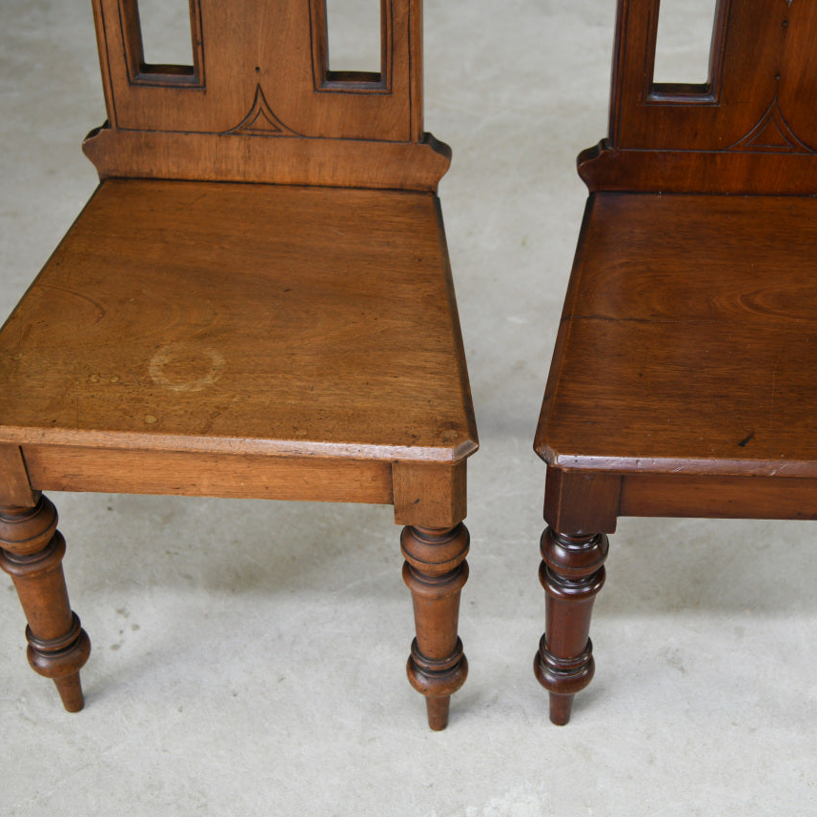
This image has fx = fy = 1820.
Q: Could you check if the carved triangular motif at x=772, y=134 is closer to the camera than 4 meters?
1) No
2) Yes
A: 2)
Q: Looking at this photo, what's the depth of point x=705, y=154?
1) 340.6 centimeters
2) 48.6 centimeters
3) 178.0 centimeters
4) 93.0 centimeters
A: 3)
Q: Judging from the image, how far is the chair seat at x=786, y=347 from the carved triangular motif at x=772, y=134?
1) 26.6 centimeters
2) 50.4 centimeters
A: 1)
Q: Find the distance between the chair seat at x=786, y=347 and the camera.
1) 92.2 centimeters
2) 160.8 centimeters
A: 2)
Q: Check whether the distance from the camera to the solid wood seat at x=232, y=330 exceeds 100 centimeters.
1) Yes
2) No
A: 1)
